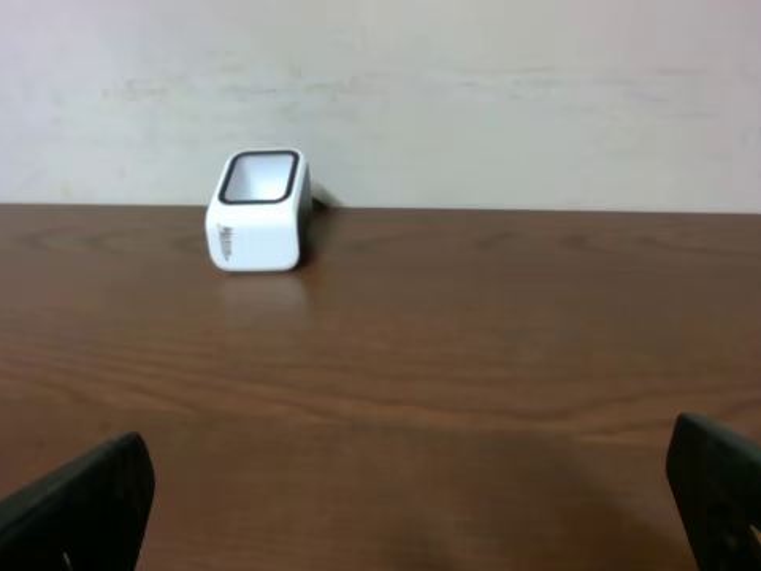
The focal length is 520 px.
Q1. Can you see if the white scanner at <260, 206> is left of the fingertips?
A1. yes

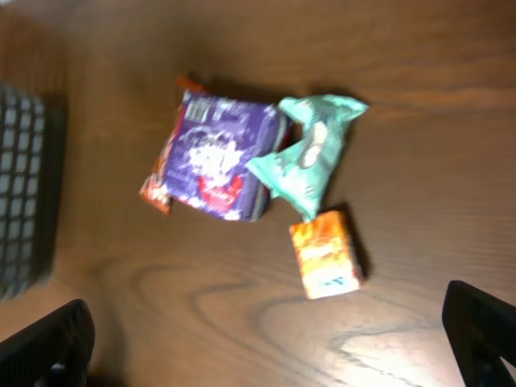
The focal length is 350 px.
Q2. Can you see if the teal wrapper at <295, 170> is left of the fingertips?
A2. no

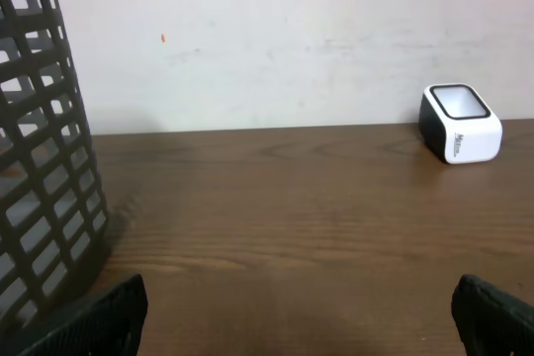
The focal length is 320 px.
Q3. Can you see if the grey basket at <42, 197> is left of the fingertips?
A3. yes

